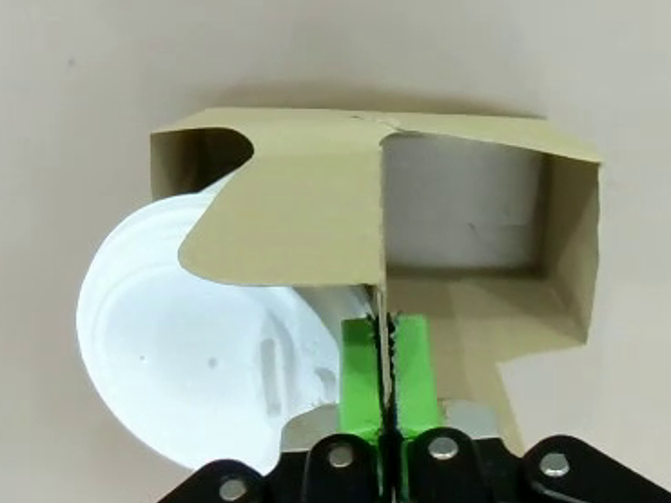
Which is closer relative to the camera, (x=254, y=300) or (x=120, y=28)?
(x=254, y=300)

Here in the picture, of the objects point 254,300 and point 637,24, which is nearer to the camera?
point 254,300

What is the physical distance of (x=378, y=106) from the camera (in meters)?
0.328

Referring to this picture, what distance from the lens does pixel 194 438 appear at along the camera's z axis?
0.217 meters

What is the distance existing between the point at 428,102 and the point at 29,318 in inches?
10.52

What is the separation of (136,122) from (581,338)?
0.816 feet

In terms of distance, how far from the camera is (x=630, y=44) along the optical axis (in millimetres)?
311

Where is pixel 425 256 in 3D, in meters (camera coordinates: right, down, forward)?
(0.048, 0.003, 0.349)

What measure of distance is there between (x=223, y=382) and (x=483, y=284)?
0.177 m

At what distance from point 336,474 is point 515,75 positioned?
0.870 ft

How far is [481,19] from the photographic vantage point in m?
0.312

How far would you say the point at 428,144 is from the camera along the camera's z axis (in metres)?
0.331

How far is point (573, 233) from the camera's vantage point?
306 mm

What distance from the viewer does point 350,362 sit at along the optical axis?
0.456ft

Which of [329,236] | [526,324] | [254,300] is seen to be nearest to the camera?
[329,236]

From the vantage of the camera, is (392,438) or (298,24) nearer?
(392,438)

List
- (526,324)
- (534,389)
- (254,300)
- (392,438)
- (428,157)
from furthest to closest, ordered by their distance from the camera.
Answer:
(534,389) → (428,157) → (526,324) → (254,300) → (392,438)

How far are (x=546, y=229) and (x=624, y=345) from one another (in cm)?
9.3

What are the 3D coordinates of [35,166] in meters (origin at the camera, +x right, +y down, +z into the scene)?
(-0.171, -0.046, 0.345)

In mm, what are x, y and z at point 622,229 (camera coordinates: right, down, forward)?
(159, -10, 341)

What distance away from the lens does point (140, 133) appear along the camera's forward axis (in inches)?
13.30

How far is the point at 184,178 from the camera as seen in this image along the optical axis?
1.026ft
